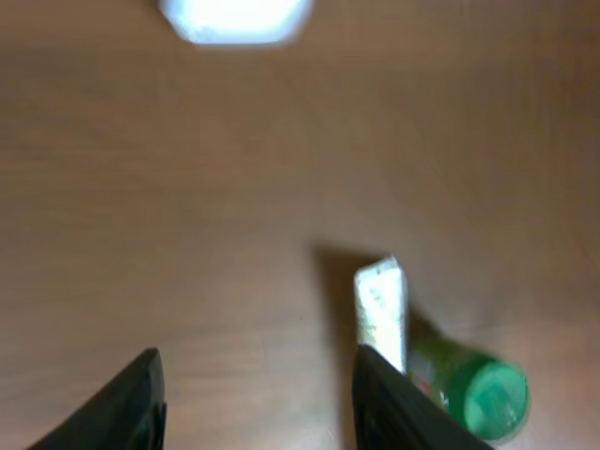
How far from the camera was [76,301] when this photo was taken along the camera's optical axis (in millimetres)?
280

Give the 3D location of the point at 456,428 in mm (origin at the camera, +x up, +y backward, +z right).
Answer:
(-33, -68, 25)

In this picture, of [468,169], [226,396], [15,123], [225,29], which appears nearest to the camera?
[15,123]

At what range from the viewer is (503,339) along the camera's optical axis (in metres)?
0.444

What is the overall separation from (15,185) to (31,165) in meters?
0.017

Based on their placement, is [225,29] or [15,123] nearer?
[15,123]

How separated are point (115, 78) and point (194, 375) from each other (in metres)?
0.235

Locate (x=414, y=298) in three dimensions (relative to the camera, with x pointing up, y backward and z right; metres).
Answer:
(-0.069, -0.396, 0.107)

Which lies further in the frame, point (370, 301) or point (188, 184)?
point (370, 301)

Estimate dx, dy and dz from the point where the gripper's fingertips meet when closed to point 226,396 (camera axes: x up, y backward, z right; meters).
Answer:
(-0.108, -0.235, -0.050)

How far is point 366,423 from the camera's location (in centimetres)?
8.4

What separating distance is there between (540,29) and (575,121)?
106 mm

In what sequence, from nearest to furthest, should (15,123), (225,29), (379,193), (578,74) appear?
(15,123), (225,29), (379,193), (578,74)

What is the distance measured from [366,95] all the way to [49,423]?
0.362 metres

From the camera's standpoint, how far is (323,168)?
34.9cm

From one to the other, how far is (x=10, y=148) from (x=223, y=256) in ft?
0.552

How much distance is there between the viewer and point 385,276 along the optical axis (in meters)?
0.367

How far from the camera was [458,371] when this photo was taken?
33.4 cm

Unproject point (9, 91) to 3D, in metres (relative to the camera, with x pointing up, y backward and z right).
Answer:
(0.090, -0.255, -0.196)

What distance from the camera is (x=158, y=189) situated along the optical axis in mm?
297

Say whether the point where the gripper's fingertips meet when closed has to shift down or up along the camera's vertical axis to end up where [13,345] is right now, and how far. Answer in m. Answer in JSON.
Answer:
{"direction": "down", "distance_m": 0.051}

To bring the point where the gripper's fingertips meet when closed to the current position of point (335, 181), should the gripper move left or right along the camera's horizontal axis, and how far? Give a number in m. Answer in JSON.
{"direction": "right", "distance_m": 0.040}

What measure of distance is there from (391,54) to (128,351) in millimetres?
333

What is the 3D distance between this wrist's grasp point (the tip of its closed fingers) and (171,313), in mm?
233

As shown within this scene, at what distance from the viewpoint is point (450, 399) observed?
1.075 ft

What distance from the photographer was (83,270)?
280 mm
